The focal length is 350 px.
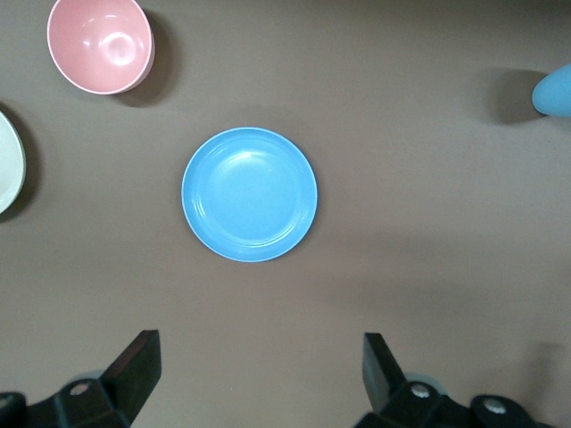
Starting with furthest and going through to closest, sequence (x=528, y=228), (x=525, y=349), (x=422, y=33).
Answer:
(x=525, y=349) → (x=528, y=228) → (x=422, y=33)

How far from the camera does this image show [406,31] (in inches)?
19.03

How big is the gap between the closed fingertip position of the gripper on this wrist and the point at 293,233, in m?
0.364

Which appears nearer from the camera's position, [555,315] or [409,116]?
[409,116]

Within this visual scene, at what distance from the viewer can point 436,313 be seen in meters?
0.557

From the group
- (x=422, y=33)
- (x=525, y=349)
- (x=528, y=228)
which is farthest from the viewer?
(x=525, y=349)

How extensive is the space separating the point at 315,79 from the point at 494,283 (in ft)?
1.388

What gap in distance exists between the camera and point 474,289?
1.799ft

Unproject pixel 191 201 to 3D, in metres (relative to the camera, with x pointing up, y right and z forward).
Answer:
(0.022, -0.144, 0.518)

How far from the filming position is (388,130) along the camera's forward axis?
0.508 meters

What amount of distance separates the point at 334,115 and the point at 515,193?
0.985 feet

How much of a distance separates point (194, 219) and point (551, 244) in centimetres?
55.4

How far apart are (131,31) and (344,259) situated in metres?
0.450

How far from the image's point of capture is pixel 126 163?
52.3 centimetres

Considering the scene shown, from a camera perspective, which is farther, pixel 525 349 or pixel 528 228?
pixel 525 349

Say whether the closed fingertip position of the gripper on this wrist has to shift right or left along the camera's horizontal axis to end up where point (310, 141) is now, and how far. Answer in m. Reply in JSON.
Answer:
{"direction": "right", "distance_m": 0.044}

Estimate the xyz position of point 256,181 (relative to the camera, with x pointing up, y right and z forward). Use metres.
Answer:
(0.051, -0.047, 0.521)

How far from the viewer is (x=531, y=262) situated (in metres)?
0.539

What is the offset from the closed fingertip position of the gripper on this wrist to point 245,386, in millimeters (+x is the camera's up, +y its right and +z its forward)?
(-233, -61, 424)

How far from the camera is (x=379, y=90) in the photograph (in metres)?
0.498

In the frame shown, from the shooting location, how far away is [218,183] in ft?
1.711

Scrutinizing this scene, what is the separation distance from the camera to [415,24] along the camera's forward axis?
0.481 meters

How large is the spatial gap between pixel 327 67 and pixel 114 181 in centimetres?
36.3

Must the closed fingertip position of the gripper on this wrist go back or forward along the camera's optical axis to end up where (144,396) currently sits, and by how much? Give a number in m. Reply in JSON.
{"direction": "back", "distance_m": 0.029}

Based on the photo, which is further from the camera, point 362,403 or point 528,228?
point 362,403

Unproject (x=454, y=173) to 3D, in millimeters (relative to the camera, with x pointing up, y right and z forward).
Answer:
(63, 251, 517)

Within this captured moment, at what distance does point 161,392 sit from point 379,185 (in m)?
0.507
